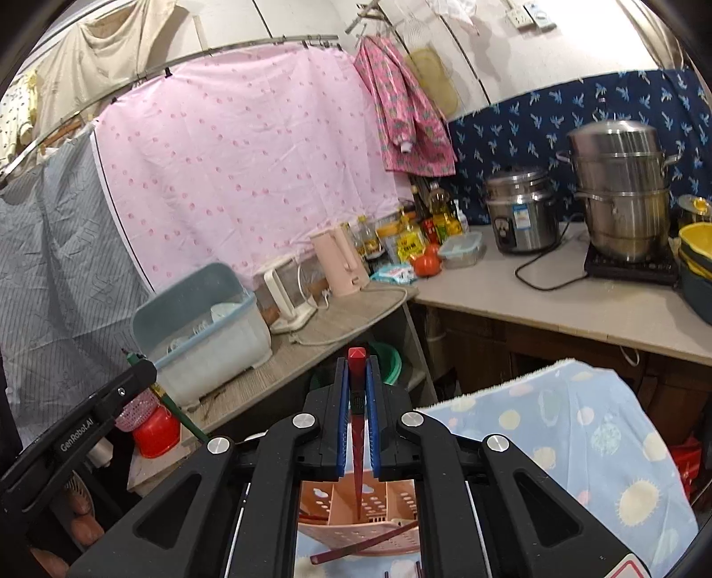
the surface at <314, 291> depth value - 105.0 cm.
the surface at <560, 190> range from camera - 77.0 cm.
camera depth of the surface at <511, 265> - 75.2 cm.
